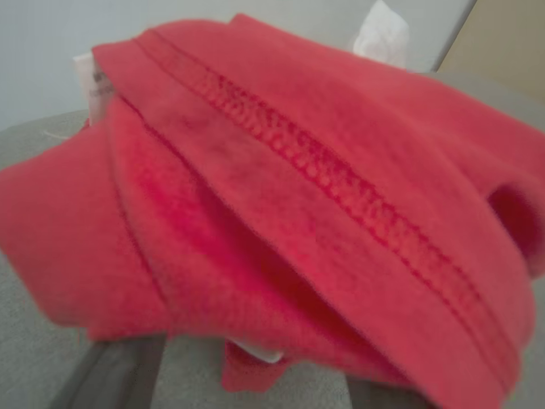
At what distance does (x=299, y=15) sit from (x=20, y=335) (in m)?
0.576

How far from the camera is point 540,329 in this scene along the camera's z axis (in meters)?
0.159

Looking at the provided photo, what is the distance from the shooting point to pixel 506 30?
27.39 inches

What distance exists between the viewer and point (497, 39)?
0.713 m

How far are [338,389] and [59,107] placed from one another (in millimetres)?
266

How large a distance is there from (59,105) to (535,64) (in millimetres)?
946

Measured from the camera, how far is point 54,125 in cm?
18.5

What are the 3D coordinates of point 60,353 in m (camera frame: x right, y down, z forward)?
(-0.083, 0.058, 0.099)

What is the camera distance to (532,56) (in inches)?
26.36

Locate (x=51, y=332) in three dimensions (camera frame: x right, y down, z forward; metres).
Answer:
(-0.090, 0.052, 0.103)

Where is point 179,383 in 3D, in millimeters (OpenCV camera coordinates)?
(-37, 71, 102)

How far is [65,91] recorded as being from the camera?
0.221m

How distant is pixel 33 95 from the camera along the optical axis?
207 mm

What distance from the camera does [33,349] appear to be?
9.8 cm

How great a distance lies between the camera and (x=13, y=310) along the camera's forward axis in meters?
0.106
